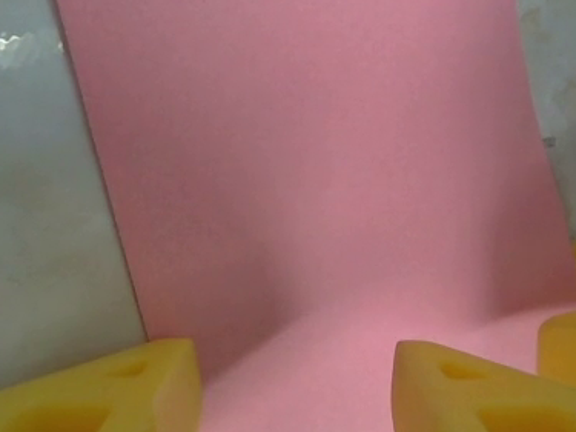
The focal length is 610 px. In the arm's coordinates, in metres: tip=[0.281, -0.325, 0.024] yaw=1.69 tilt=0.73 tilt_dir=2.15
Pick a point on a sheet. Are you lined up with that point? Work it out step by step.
Sheet: at (284, 34)
Going straight down, the gripper lands at: (255, 343)
Gap right in the image ≈ 0.005 m
Gap up in the image ≈ 0.052 m
Image right, in the arm's axes = (cos(yaw), sin(yaw)) = (cos(1.69), sin(1.69)) = (-0.119, 0.993)
Image up, in the arm's axes = (-sin(yaw), cos(yaw)) = (-0.993, -0.119)
Move = gap right · image right + gap up · image up = 0.005 · (-0.119, 0.993) + 0.052 · (-0.993, -0.119) = (-0.052, -0.001) m
New position = tip + move = (0.281, -0.325) + (-0.052, -0.001) = (0.229, -0.326) m
Length of the move = √((-0.052)² + (-0.001)²) = 0.052 m
Lined up (within 0.02 m)? 0.052 ≥ 0.02, so no
